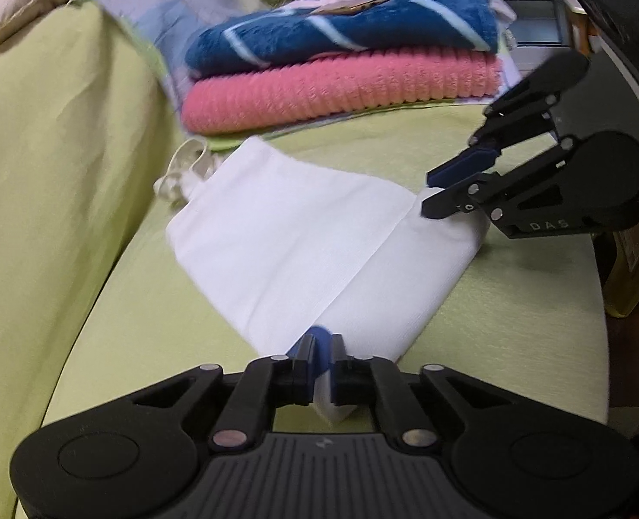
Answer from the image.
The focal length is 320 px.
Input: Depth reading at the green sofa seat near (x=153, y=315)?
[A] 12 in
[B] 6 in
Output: [A] 12 in
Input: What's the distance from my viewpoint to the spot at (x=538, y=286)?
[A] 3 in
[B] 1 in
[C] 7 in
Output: [C] 7 in
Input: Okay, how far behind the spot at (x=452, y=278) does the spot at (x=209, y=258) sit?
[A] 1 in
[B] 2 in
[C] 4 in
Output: [C] 4 in
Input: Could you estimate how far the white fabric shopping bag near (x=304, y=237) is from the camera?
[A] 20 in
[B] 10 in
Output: [B] 10 in
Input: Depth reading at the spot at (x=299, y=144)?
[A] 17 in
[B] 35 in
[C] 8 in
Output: [A] 17 in
